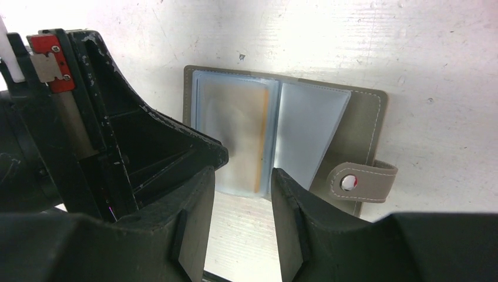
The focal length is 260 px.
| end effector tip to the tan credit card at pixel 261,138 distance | 56 millimeters. |
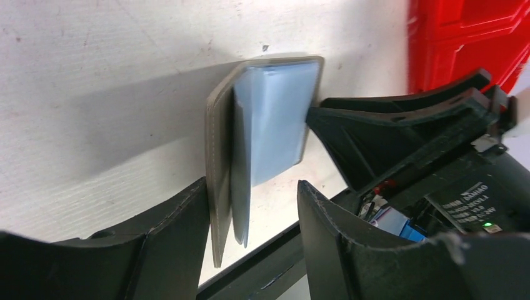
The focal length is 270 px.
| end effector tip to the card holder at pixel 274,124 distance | 70 millimeters. |
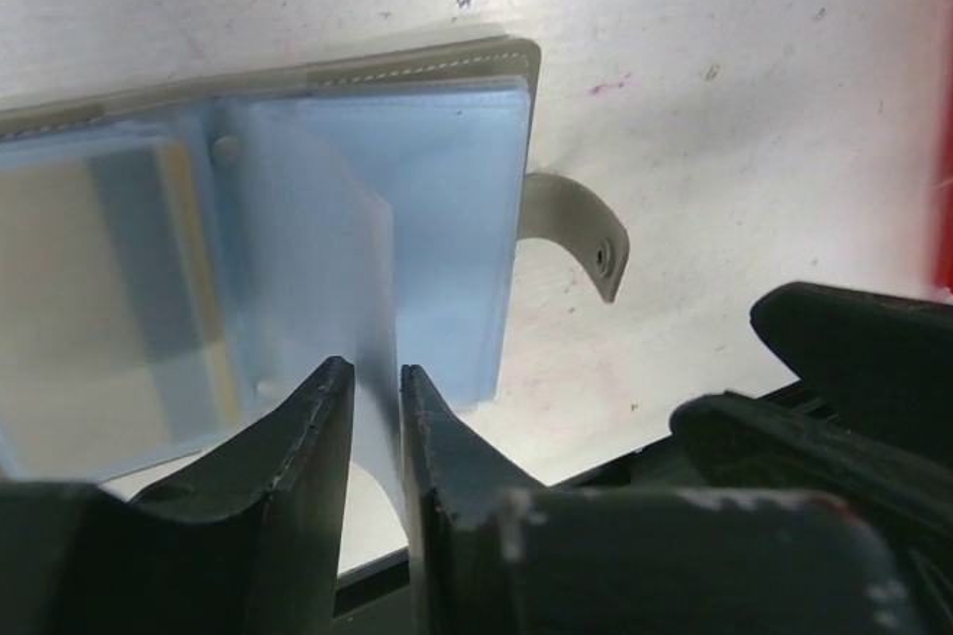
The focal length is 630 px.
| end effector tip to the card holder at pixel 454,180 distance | 49 millimeters. |
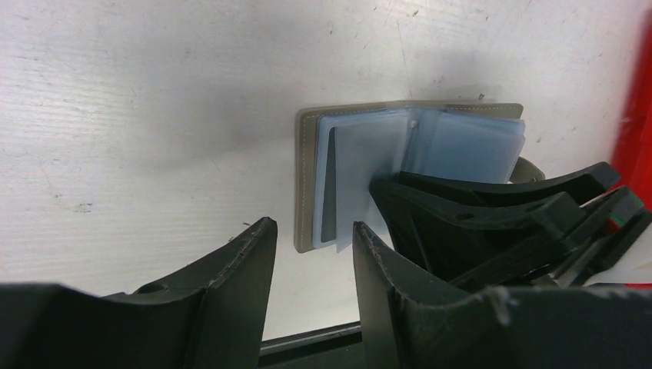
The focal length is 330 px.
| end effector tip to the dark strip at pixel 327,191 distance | 73 millimeters. |
